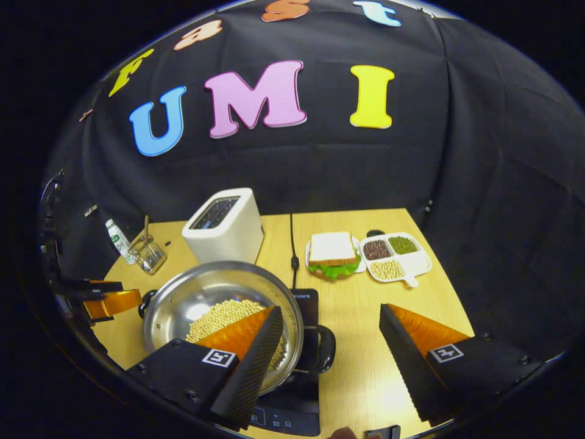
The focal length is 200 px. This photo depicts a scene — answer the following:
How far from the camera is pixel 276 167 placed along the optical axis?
71.8cm

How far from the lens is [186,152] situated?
67.4 cm

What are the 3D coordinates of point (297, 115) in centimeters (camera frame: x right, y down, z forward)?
(0.0, -41.0, 59.9)

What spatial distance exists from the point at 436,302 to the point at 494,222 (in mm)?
533

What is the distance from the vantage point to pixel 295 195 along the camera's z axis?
783mm

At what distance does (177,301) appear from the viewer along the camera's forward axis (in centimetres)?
29.0

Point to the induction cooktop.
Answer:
(290, 408)

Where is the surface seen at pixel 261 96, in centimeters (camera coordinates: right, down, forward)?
(-13.4, -48.8, 55.8)

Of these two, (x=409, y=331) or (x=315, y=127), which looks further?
(x=315, y=127)

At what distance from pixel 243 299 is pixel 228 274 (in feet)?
0.181

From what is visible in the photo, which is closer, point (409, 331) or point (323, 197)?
point (409, 331)

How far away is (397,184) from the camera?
0.732m

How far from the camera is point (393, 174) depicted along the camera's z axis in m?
0.706

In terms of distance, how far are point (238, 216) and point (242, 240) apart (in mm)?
62

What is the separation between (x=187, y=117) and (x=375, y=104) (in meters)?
0.708

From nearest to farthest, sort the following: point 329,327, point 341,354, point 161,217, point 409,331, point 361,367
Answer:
1. point 409,331
2. point 361,367
3. point 341,354
4. point 329,327
5. point 161,217

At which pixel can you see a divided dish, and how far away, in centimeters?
(397, 256), 41.1 centimeters

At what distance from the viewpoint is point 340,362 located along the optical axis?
24.2 centimetres

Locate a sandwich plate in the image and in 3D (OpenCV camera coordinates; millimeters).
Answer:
(333, 256), at (89, 92, 417)

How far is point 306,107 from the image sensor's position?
58.0 cm
